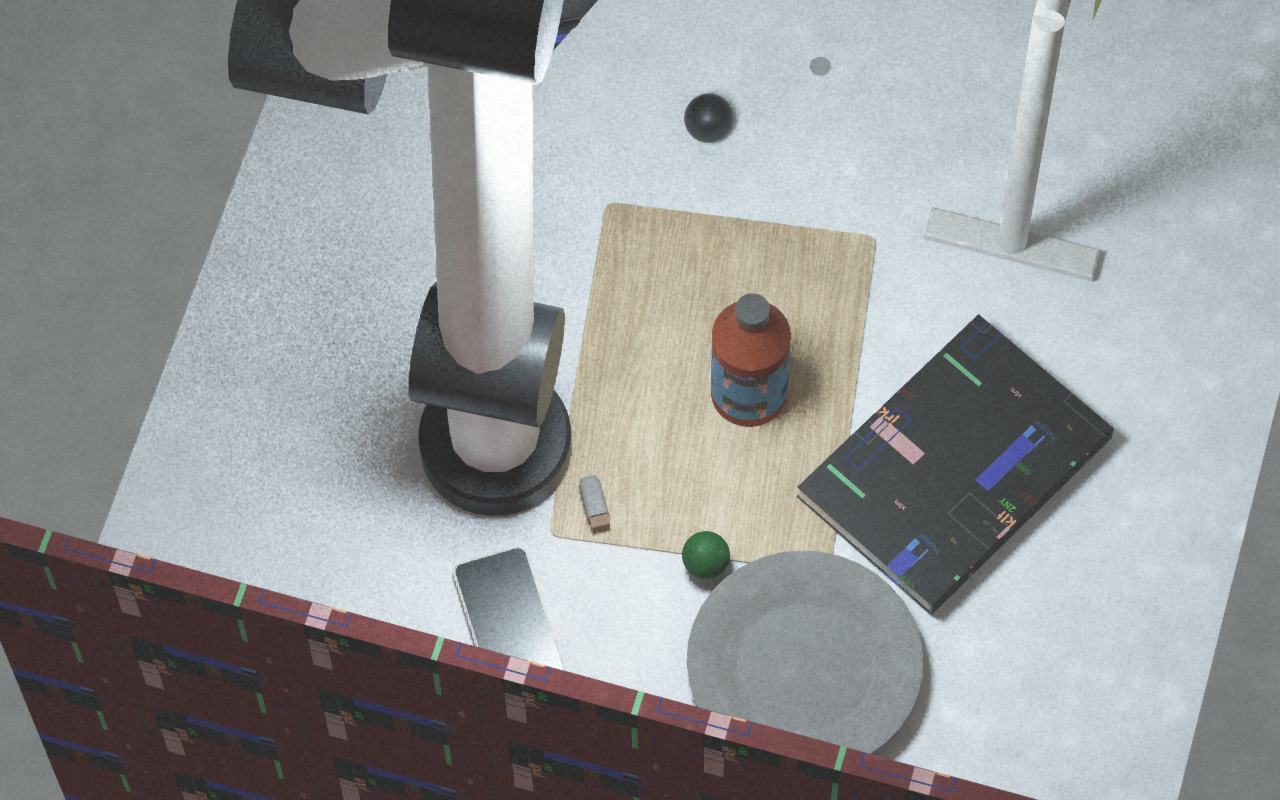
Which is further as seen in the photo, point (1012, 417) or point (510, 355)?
point (1012, 417)

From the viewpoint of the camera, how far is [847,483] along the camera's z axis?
3589mm

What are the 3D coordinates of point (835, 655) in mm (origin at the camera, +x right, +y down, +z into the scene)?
(172, 225, 3542)

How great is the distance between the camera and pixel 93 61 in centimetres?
481.0

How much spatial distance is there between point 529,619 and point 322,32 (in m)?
0.645

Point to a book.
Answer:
(954, 463)

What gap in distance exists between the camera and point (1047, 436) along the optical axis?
3.607 metres

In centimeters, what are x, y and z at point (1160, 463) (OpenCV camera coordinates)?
(46.8, 5.7, 362.2)

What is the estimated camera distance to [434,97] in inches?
121.98

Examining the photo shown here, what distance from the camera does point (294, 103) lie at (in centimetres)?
378.5

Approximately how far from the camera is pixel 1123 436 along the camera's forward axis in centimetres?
363.3

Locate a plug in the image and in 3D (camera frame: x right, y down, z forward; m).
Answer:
(594, 503), at (-0.041, 0.092, 3.589)

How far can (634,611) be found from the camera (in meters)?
3.565

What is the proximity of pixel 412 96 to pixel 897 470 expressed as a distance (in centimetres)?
59.7

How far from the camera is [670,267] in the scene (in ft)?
12.159

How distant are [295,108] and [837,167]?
51.2cm

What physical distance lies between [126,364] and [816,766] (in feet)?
5.674

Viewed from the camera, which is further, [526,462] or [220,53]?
[220,53]

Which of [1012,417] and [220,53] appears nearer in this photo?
[1012,417]
